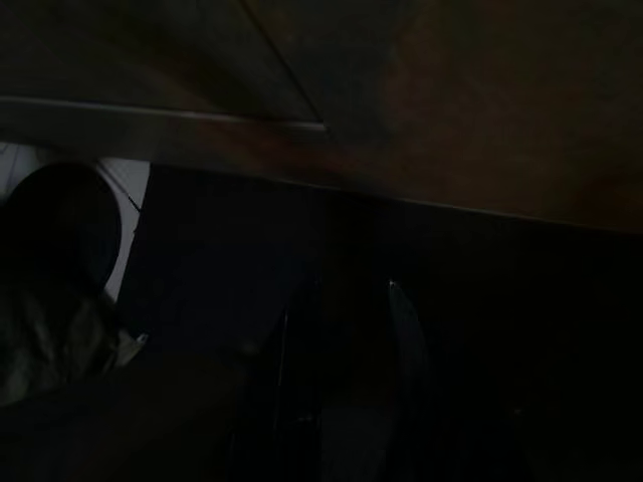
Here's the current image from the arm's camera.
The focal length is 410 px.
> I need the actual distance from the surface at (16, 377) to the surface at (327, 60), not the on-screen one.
65.3 cm
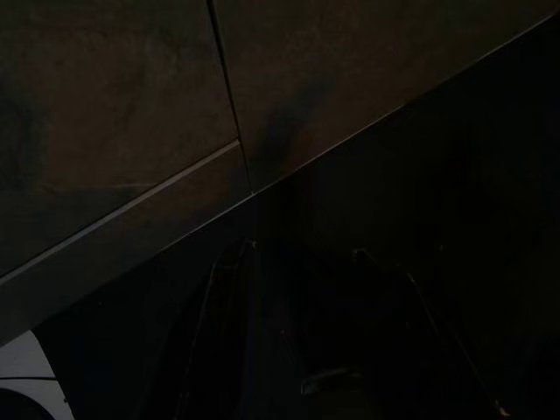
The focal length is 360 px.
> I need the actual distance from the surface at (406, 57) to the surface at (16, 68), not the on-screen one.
39.7 cm
